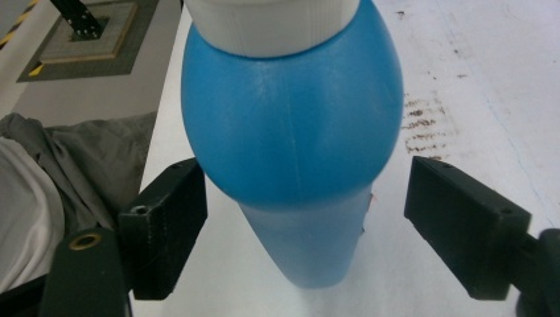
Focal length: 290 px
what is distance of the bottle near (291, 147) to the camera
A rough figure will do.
The depth is 0.06 meters.

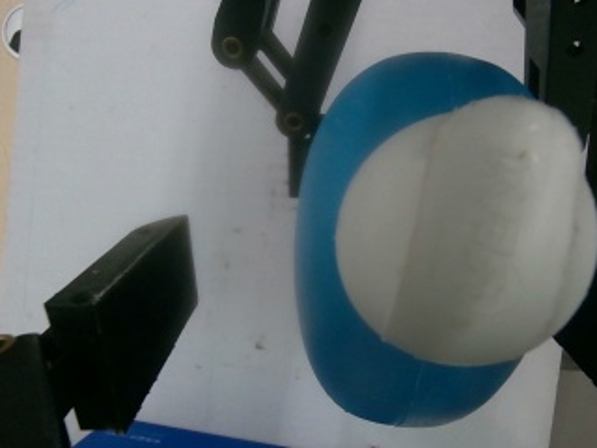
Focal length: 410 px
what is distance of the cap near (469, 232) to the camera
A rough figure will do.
The depth is 0.05 meters.

